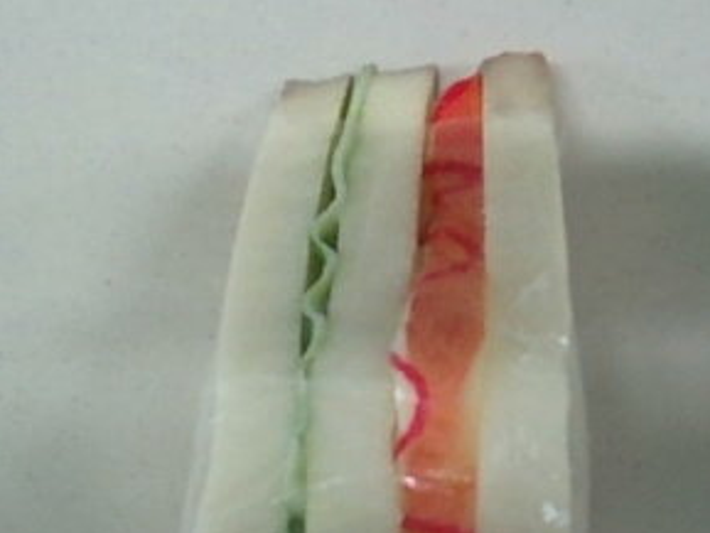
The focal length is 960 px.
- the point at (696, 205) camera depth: 6.6 inches
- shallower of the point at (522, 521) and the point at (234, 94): The point at (522, 521)
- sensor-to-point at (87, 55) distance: 6.9 inches
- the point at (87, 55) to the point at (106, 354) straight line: 2.1 inches
